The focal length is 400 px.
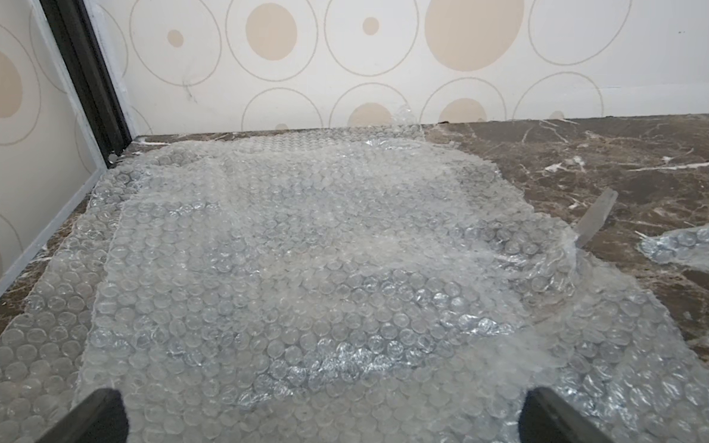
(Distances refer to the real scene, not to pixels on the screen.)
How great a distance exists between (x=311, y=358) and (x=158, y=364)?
0.088 metres

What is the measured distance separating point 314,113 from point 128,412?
1.185 feet

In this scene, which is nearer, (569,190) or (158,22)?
(569,190)

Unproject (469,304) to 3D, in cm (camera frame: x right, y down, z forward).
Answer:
(7.1, 4.8, 26.5)

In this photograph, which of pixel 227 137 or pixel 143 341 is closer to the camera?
pixel 143 341

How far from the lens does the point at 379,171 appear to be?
36.3cm

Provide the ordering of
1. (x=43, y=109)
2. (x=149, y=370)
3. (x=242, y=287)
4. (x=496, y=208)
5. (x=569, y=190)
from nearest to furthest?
1. (x=149, y=370)
2. (x=242, y=287)
3. (x=496, y=208)
4. (x=569, y=190)
5. (x=43, y=109)

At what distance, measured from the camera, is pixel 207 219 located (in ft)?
1.076

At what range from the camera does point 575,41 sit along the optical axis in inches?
17.82

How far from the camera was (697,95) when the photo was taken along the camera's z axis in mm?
491

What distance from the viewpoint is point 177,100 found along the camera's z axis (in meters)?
0.470

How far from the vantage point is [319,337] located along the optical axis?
0.245m

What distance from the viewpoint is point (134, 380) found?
219 mm

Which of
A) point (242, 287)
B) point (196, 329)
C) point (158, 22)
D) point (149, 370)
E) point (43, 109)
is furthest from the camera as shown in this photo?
point (158, 22)

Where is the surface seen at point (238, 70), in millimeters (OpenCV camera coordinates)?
(-138, -169, 453)

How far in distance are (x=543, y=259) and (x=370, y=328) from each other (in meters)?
0.126

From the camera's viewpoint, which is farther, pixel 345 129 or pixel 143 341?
pixel 345 129

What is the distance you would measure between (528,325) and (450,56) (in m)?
0.310

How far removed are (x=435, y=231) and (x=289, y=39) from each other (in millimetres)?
270

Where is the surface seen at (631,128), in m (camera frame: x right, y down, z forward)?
(0.287, -0.093, 0.436)

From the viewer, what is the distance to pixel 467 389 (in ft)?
0.732

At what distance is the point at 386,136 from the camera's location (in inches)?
17.16

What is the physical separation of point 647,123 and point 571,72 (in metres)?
0.091
